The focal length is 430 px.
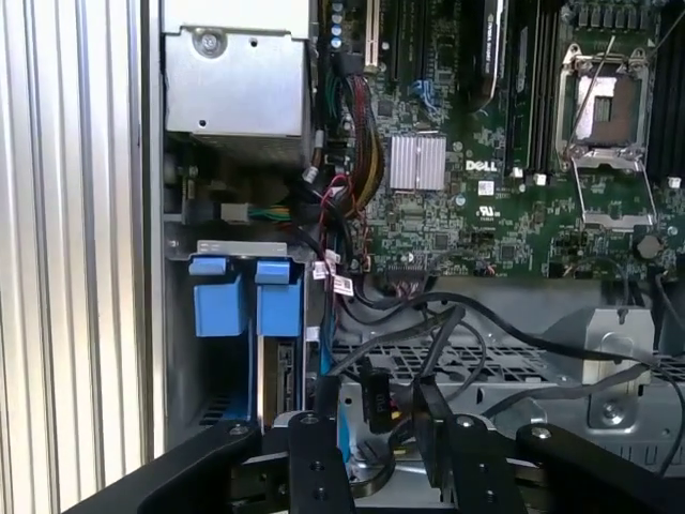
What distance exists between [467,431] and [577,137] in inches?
12.99

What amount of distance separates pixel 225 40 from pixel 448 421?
18.3 cm

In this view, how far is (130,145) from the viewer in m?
0.347

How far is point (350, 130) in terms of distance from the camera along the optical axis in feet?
1.099

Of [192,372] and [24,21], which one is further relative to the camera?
[24,21]

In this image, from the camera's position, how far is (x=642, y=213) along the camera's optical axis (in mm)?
362

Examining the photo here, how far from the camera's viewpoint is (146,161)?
0.189m

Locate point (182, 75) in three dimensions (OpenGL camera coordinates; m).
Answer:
(-0.072, 0.085, -0.190)

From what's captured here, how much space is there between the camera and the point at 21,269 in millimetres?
344

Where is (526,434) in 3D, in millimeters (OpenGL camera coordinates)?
(46, -43, -105)

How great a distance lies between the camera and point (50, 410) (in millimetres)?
354

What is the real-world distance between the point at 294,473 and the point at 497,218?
12.38 inches

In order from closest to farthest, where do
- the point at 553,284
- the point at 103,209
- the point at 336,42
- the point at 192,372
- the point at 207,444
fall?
the point at 207,444 < the point at 192,372 < the point at 336,42 < the point at 103,209 < the point at 553,284

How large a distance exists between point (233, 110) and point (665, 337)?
402mm

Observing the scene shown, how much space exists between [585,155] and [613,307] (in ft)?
0.442

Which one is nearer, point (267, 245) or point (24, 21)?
point (267, 245)

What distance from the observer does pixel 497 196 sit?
1.160ft

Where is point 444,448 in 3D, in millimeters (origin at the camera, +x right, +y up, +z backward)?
(25, -45, -103)

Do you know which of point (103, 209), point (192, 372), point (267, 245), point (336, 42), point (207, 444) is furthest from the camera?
point (103, 209)

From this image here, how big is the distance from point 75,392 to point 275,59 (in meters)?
0.325

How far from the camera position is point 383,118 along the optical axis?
33.9 centimetres

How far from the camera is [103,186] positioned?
1.137 feet

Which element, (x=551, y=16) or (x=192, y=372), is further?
(x=551, y=16)
